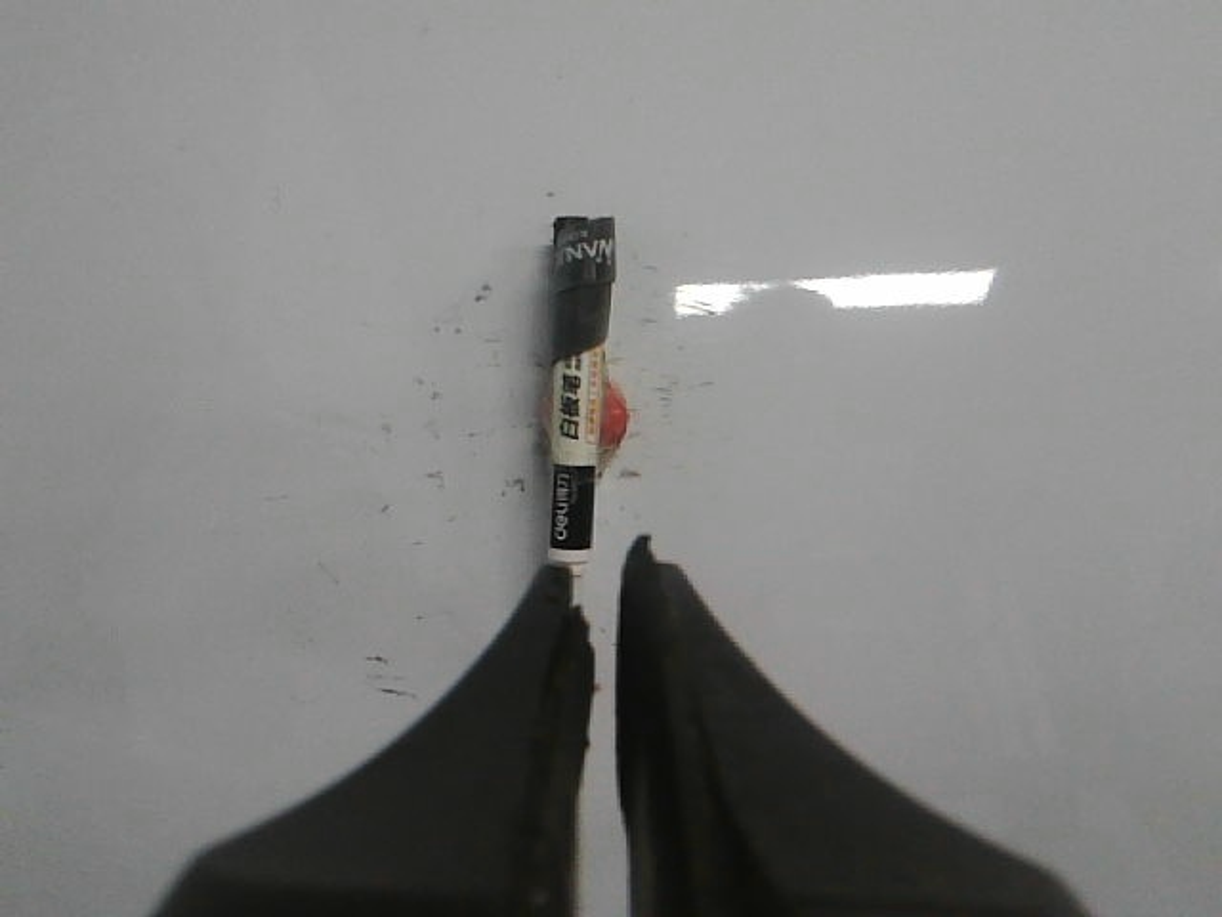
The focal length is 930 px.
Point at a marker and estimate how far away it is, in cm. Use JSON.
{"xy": [583, 243], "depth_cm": 29.4}
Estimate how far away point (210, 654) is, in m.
0.34
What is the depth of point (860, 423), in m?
0.33
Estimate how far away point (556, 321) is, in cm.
30.0
